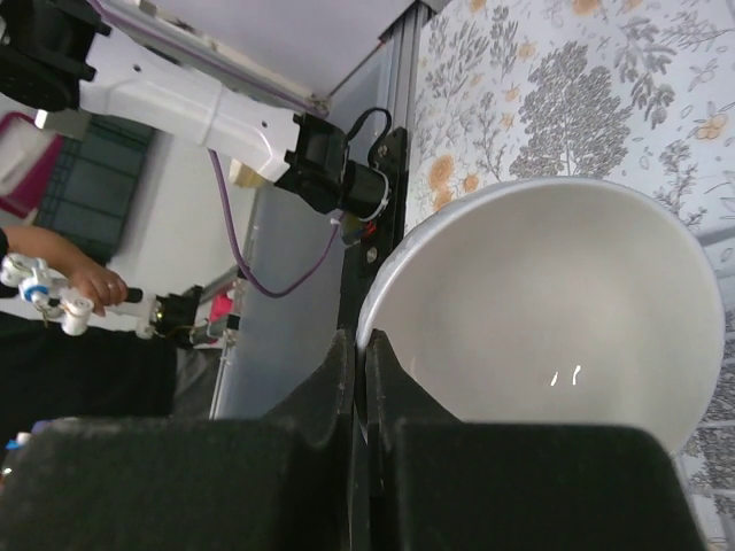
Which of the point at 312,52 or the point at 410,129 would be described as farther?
the point at 312,52

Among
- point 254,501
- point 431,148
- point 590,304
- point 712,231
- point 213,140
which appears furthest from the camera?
point 431,148

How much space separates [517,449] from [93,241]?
240.6cm

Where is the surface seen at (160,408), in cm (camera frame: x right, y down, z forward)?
(-48.1, 29.5, 103.8)

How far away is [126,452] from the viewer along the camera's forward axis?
33 millimetres

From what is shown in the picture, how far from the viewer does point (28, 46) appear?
351mm

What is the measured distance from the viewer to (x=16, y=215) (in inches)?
76.57

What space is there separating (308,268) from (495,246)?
568 mm

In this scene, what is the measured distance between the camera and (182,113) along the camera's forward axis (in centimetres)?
42.2

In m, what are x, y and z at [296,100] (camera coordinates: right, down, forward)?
(-0.131, -0.332, 0.829)

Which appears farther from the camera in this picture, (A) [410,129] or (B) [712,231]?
(A) [410,129]

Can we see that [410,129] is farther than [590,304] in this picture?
Yes

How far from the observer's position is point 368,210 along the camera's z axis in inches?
21.66

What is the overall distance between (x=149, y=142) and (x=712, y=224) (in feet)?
8.150

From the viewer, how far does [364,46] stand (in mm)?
737

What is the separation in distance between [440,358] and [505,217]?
0.060 meters

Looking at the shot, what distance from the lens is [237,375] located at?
839mm

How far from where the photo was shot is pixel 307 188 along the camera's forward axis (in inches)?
19.45

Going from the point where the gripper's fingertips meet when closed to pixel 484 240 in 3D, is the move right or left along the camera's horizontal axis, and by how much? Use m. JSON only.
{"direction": "right", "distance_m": 0.043}

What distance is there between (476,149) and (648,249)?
0.333 meters

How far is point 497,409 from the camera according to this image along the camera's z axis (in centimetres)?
18.1

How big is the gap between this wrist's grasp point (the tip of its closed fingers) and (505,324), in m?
0.065

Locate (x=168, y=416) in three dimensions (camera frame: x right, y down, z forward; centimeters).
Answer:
(-46.7, 31.7, 104.9)

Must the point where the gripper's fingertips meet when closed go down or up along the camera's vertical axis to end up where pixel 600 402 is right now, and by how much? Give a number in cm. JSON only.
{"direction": "down", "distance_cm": 2.8}

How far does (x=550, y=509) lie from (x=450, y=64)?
1.928ft

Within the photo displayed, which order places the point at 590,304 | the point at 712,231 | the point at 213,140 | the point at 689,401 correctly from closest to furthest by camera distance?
1. the point at 689,401
2. the point at 590,304
3. the point at 712,231
4. the point at 213,140

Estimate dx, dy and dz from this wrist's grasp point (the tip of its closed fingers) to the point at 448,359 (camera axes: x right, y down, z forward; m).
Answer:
(0.033, 0.012, 0.029)
